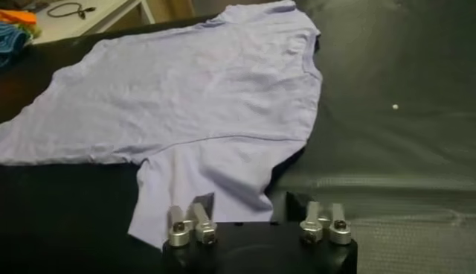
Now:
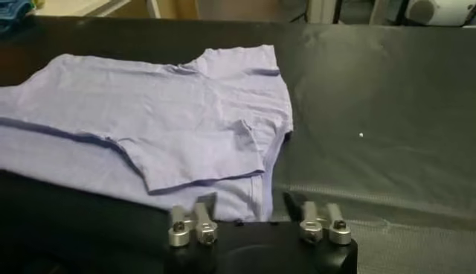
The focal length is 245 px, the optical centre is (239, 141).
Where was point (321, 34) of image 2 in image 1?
[326, 6]
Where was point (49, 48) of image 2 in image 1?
[46, 71]
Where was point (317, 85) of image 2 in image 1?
[331, 59]
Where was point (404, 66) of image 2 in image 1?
[432, 20]
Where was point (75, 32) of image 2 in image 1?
[71, 51]
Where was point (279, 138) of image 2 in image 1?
moved
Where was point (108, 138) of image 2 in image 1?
moved
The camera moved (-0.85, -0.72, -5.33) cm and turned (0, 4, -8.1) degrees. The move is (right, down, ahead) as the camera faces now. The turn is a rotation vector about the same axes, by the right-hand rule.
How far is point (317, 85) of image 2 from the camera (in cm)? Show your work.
Match in image 1: (331, 59)
Lens distortion: small
Without the rotation = (331, 59) rotated by (0, -4, 8.1) degrees = (322, 73)
Disparity in y = 73 - 85 = -12 px
Pixels from centre = 73 - 141 = -68 px
Depth = (focal length · move down - pixels from centre · move ahead) / disparity = (245 · (-0.72) - (-68) · (-5.33)) / (-12) = (-176.4 - 362.44) / (-12) = -538.84 / (-12) = 44.9 cm
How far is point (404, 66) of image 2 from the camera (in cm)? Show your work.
Match in image 1: (432, 20)
Lens distortion: small
Without the rotation = (432, 20) rotated by (0, -4, 8.1) degrees = (420, 52)
Disparity in x = 420 - 404 = 16 px
Pixels from centre = 420 - 239 = 181 px
Depth = (focal length · move right - pixels from centre · move ahead) / disparity = (245 · (-0.85) - 181 · (-5.33)) / 16 = (-208.25 - (-964.73)) / 16 = 756.48 / 16 = 47.3 cm
